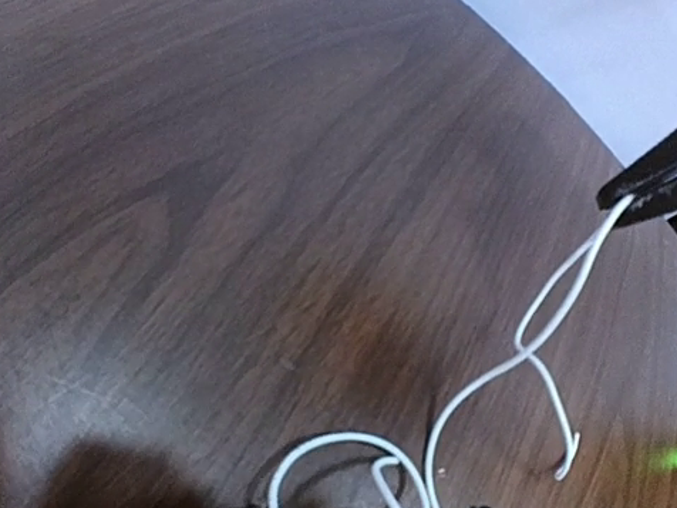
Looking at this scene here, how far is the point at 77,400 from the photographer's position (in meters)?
0.092

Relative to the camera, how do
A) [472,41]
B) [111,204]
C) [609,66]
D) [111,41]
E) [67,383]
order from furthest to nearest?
[609,66]
[472,41]
[111,41]
[111,204]
[67,383]

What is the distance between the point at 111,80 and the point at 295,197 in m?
0.070

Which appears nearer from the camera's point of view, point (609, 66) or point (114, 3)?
point (114, 3)

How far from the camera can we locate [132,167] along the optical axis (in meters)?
0.124

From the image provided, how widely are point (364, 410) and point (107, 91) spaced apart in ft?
0.396

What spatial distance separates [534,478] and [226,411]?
0.105 m

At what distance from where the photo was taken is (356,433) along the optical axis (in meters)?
0.120

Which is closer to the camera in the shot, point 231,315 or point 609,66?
point 231,315

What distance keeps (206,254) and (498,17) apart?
1.024ft

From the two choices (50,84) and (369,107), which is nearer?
(50,84)

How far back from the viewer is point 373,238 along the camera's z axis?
0.152 metres

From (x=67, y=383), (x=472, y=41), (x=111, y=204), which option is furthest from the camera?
(x=472, y=41)

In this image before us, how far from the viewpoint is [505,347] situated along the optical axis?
6.25 inches

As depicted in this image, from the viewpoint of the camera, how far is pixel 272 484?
0.104 m

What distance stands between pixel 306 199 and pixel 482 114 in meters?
0.121

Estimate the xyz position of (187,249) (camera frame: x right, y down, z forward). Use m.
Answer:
(-0.040, -0.001, 0.121)

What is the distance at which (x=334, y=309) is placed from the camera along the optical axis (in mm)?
134

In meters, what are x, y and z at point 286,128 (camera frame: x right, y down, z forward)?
(-0.017, -0.042, 0.156)

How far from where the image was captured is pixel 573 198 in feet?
0.755

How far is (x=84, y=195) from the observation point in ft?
0.373

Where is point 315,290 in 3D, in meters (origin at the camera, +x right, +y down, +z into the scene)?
(-0.007, 0.010, 0.134)

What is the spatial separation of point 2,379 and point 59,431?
18 millimetres
